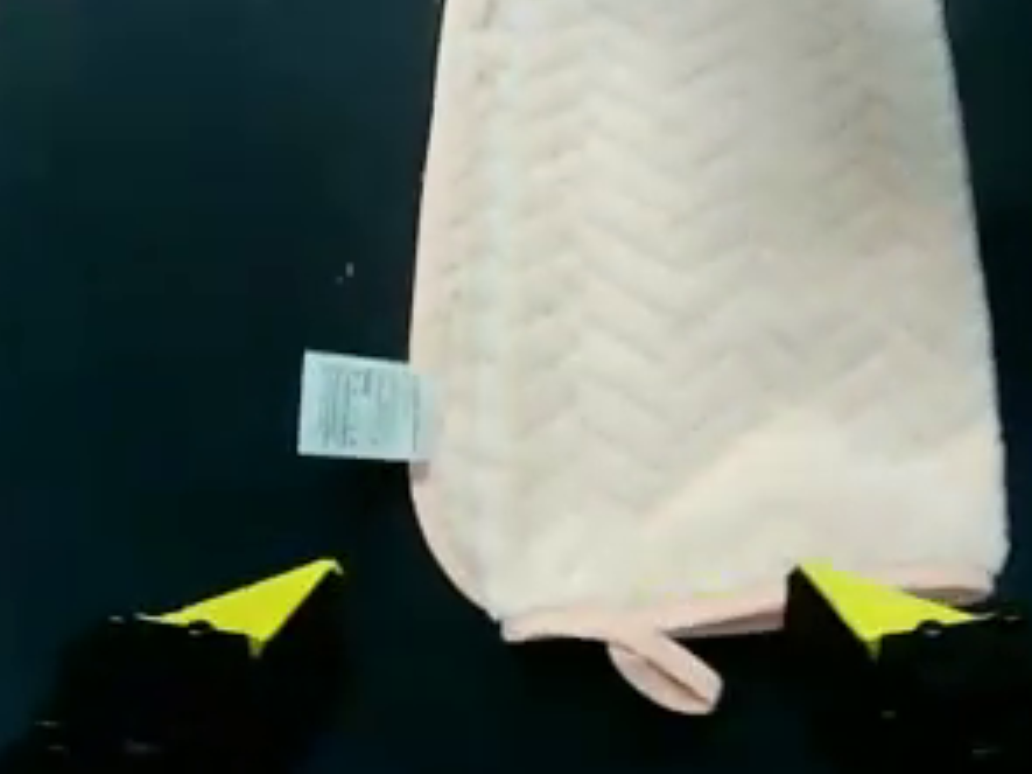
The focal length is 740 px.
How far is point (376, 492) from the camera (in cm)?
22.7
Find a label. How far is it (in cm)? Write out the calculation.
Pixel: (355, 411)
Endpoints: (298, 403), (417, 410)
Size in pixels = sqrt((417 - 298)**2 + (410 - 403)**2) = 119 px
Real size ~ 3.7 cm
Depth = focal length * real size / size in pixels = 740 * 3.7 / 119 = 23.0 cm
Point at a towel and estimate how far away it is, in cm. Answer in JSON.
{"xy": [701, 194], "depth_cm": 24.3}
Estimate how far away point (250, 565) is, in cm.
21.7
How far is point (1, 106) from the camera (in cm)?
23.9
